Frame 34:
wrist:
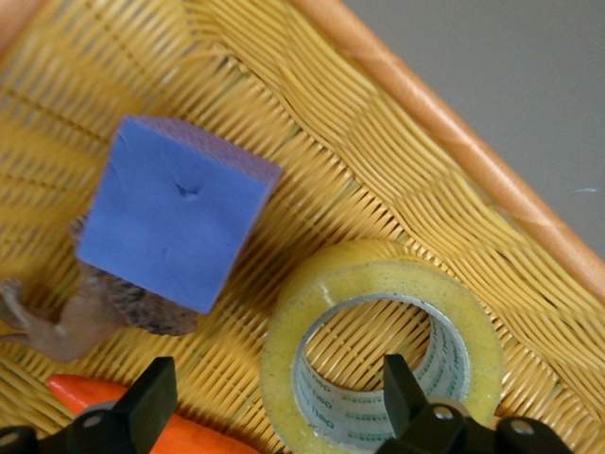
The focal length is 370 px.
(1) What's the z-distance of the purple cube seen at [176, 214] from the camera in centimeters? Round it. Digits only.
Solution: 14
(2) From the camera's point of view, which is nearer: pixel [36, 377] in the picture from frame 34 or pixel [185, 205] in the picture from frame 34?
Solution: pixel [185, 205] in the picture from frame 34
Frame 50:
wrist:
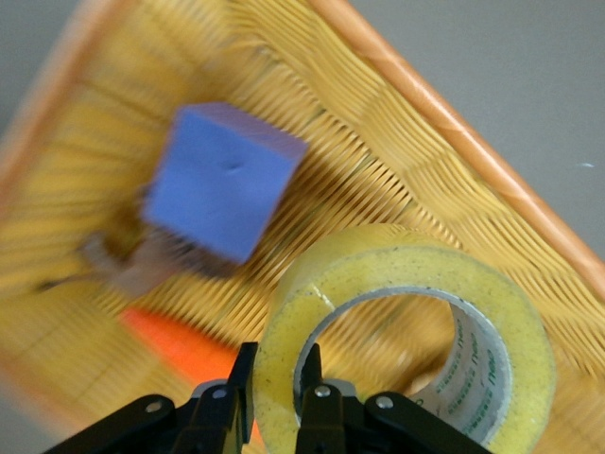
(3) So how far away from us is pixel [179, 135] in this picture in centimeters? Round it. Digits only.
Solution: 18
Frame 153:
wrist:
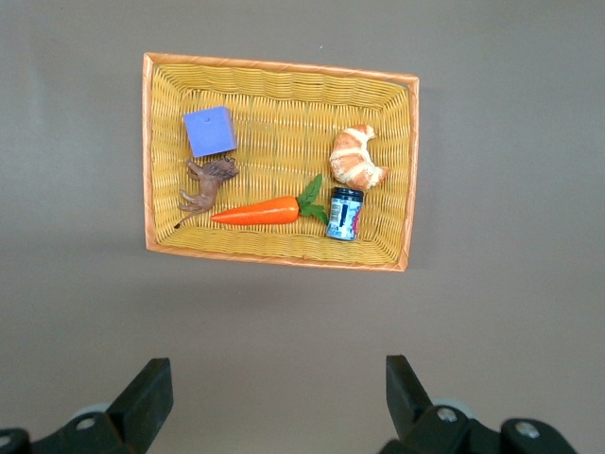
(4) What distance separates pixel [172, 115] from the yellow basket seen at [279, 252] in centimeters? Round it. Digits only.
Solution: 27
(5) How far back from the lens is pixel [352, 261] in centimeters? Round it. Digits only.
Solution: 56
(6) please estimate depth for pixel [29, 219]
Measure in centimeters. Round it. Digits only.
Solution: 60
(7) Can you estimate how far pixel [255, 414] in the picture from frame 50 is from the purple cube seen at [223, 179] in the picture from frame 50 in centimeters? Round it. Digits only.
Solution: 11
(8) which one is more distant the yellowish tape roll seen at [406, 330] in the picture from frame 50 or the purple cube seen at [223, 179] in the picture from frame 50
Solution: yellowish tape roll
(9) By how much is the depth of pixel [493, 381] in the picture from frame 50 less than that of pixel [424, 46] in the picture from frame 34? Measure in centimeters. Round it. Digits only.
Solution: 5
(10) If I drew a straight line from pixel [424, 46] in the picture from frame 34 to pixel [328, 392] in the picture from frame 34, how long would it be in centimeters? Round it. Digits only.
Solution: 20
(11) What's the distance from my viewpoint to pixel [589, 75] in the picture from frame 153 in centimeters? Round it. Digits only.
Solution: 58
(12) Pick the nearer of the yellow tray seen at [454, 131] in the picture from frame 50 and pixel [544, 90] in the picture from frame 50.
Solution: yellow tray seen at [454, 131] in the picture from frame 50
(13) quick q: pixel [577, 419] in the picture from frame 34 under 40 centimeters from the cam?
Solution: yes
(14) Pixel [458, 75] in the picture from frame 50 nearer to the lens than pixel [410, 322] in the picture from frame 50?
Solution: yes
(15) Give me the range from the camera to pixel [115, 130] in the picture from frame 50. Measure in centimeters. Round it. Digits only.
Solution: 21
